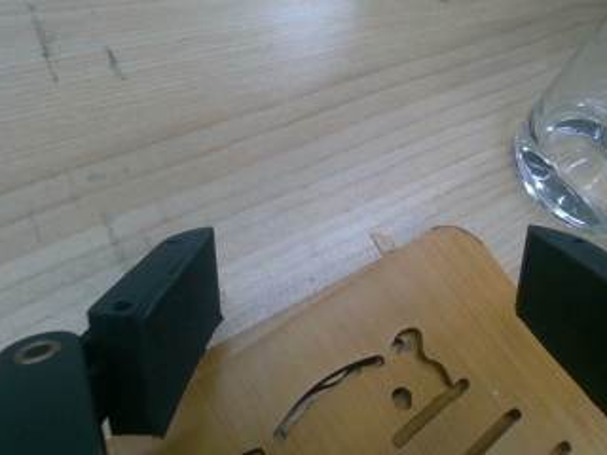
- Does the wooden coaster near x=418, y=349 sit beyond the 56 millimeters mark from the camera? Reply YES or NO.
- YES
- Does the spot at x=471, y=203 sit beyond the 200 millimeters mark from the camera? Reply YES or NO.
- NO
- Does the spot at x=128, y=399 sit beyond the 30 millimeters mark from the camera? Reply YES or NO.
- YES
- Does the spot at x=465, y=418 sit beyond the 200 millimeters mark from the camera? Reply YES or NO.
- NO
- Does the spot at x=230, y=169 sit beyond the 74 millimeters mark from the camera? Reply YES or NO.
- YES
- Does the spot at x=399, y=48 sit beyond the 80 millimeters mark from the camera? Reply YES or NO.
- YES
